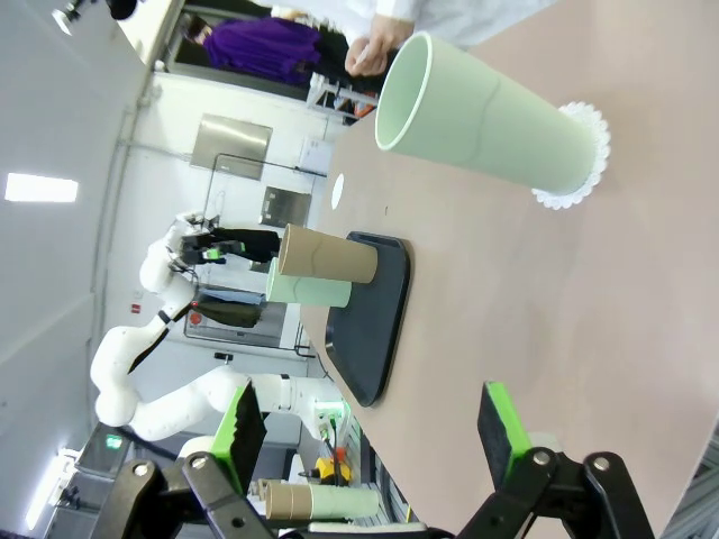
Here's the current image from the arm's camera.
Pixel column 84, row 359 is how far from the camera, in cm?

351.1 centimetres.

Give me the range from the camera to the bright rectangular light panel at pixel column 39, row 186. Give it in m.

The bright rectangular light panel at pixel column 39, row 186 sits about 2.174 metres away.

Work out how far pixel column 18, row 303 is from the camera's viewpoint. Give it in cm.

211.0 centimetres, roughly.

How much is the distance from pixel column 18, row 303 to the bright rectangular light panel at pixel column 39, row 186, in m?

Around 0.835 metres, point to point.

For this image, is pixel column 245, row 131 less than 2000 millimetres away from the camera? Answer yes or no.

no

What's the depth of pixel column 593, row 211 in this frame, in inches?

It's 10.9 inches away.

